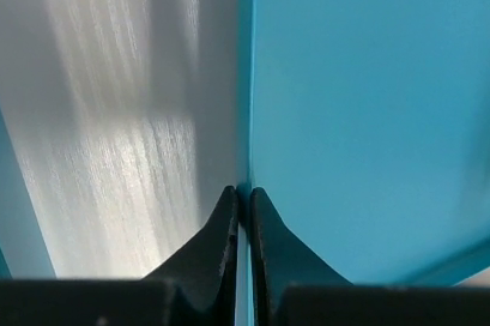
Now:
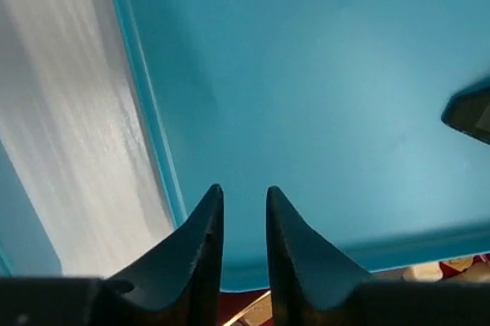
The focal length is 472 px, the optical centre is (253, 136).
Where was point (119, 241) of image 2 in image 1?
hidden
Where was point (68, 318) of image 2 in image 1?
on the gripper
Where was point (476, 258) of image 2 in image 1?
out of view
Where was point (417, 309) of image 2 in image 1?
on the gripper
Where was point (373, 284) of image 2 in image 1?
on the gripper
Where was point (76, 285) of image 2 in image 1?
on the gripper
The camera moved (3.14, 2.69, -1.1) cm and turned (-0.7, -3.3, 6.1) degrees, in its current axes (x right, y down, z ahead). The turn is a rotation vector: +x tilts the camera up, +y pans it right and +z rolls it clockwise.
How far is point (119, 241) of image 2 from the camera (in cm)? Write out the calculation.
In image 1: hidden, so can't triangulate
Depth ≈ 21.9 cm
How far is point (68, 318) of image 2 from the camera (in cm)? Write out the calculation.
In image 1: it moves with the camera, so can't triangulate
Depth ≈ 3.3 cm
